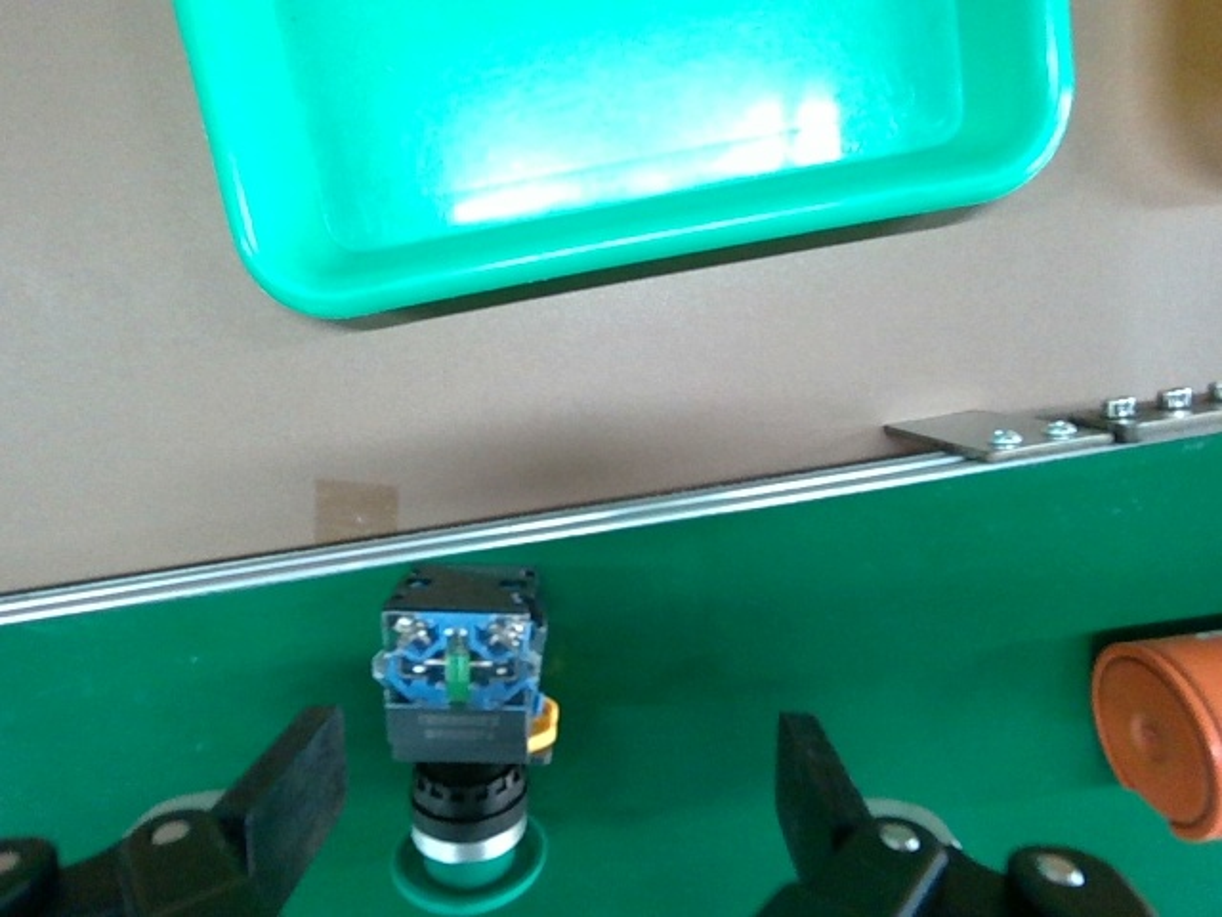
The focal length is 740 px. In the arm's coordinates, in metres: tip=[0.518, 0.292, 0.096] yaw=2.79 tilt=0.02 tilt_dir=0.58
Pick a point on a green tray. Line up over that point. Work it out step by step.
Green tray: pixel (413, 151)
Going straight down, the gripper lands at: (576, 669)
Error right in the image ~ -0.053 m
Error up in the image ~ 0.151 m
Image right, in the arm's axes = (cos(yaw), sin(yaw)) = (cos(2.79), sin(2.79)) = (-0.939, 0.344)
Image up, in the arm's axes = (-sin(yaw), cos(yaw)) = (-0.344, -0.939)
Move = error right * image right + error up * image up = -0.053 * (-0.939, 0.344) + 0.151 * (-0.344, -0.939) = (-0.002, -0.160) m
Target = tip + move = (0.518, 0.292) + (-0.002, -0.160) = (0.516, 0.132) m
Distance to move = sqrt((-0.002)**2 + (-0.160)**2) = 0.160 m
Already lined up (within 0.02 m)? 0.160 >= 0.02, so no
